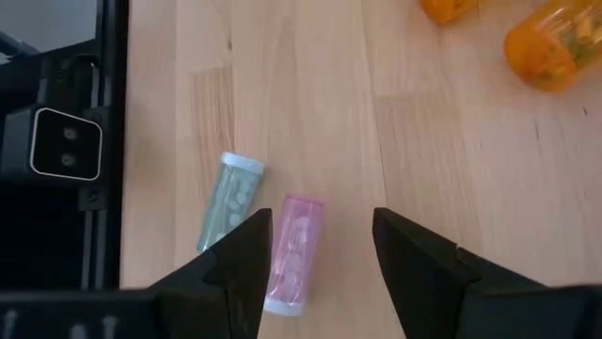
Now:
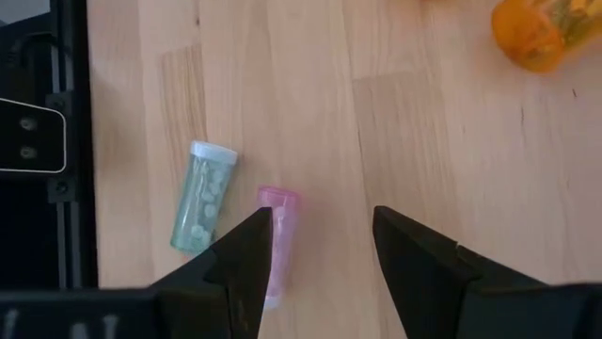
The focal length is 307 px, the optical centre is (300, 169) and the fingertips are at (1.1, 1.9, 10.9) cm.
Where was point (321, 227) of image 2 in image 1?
[343, 236]
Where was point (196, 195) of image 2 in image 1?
[224, 203]
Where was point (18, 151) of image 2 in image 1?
[59, 158]
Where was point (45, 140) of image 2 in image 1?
[83, 150]
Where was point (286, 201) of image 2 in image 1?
[311, 211]
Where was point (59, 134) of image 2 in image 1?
[96, 144]
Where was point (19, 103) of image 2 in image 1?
[64, 113]
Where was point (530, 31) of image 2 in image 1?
[542, 54]
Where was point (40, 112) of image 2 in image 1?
[81, 123]
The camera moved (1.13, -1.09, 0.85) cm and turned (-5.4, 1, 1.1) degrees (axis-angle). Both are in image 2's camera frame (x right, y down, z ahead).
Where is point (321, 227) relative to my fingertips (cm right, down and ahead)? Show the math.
Same point in image 1: (343, 236)
Lens distortion: small
Without the rotation = (343, 236) rotated by (5.4, -1, -1.1) degrees = (338, 205)
Shift in y = 205 - 227 = -22 px
Pixels from centre = 205 - 169 = 36 px
Depth = (focal length · move down - pixels from centre · move ahead) / shift = (307 · (-1.09) - 36 · 0.85) / (-22) = (-334.63 - 30.6) / (-22) = -365.23 / (-22) = 16.6 cm
Right of the camera = (x - centre x) · depth / focal length = (321 - 300) · 16.6 / 307 = 1.1 cm
Down from the camera = (y - centre y) · depth / focal length = (227 - 169) · 16.6 / 307 = 3.1 cm
Offset = (right, down, depth) - fingertips = (1.1, 3.1, 16.6) - (1.1, 1.9, 10.9) = (0.0, 1.2, 5.7) cm
Between the fingers? no
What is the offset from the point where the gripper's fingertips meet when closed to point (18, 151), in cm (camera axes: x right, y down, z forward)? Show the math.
Same point in image 1: (59, 158)
Lens distortion: small
Without the rotation = (59, 158) rotated by (5.4, -1, -1.1) degrees = (48, 133)
Shift in x = 48 - 18 = 30 px
Pixels from centre = 48 - 300 = -252 px
Depth = (focal length · move right - pixels from centre · move ahead) / shift = (307 · 1.13 - (-252) · 0.85) / 30 = (346.91 - (-214.2)) / 30 = 561.11 / 30 = 18.7 cm
Right of the camera ≈ -17.4 cm
Down from the camera ≈ -1.2 cm
Offset = (right, down, depth) - fingertips = (-17.4, -1.2, 18.7) - (1.1, 1.9, 10.9) = (-18.5, -3.1, 7.8) cm
Between the fingers? no
